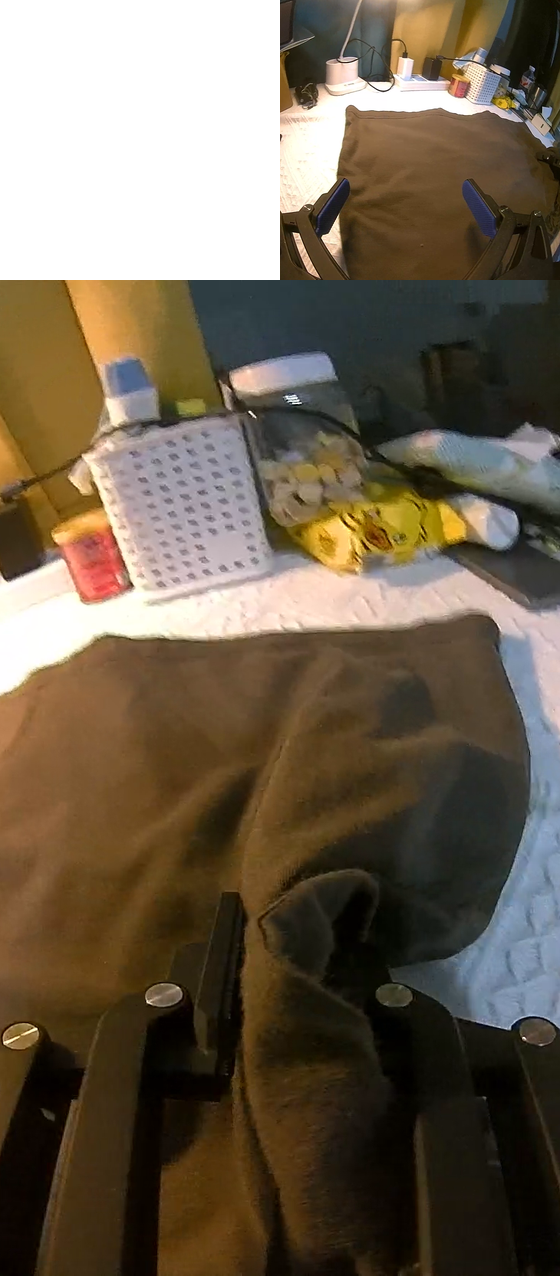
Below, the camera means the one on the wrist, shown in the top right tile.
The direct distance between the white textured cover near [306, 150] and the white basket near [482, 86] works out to 17.6 inches.
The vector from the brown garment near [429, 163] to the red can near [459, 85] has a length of 11.4 inches.
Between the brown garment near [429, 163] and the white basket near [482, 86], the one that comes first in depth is the brown garment.
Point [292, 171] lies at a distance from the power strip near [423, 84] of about 14.2 inches.
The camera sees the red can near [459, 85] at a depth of 14.6 inches.
